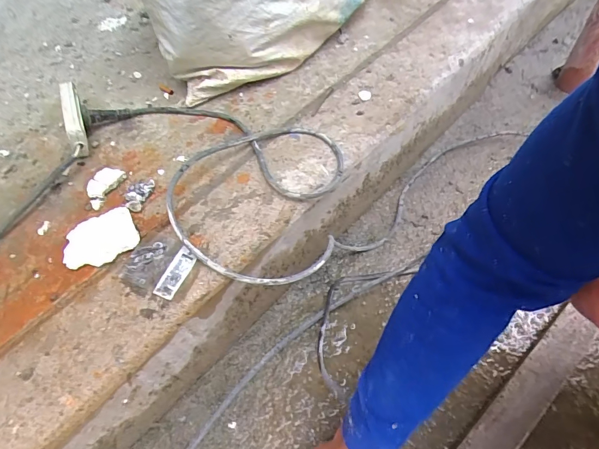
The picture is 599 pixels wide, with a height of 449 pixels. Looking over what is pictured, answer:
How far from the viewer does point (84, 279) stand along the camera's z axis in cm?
45.2

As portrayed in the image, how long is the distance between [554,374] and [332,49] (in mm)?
596

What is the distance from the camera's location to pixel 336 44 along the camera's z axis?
2.127 ft

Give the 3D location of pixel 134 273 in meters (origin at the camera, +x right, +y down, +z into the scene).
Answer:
(-0.198, 0.058, 0.451)

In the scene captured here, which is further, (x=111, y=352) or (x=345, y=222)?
(x=345, y=222)

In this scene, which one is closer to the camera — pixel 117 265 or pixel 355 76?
pixel 117 265

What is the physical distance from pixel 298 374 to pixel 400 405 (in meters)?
0.245

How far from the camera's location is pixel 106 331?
1.381ft

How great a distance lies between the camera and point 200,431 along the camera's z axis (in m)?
0.524

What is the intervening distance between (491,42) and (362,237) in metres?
0.408

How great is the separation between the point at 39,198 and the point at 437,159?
677 mm

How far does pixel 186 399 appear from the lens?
546 mm

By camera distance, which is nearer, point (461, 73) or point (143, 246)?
point (143, 246)

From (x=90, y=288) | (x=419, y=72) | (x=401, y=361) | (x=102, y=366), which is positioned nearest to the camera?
(x=401, y=361)

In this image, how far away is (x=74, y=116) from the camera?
0.513m

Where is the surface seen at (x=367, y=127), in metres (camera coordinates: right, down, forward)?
(0.102, -0.144, 0.560)

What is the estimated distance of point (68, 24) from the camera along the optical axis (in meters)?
0.718

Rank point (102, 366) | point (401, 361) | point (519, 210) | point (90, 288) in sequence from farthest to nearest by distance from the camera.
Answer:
point (90, 288) → point (102, 366) → point (401, 361) → point (519, 210)

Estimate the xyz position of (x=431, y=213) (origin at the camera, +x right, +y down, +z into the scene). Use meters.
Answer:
(0.241, -0.019, 0.685)

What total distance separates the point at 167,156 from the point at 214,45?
6.67 inches

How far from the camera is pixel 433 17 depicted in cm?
66.6

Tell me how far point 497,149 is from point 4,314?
0.827 meters

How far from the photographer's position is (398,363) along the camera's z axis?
1.096 feet
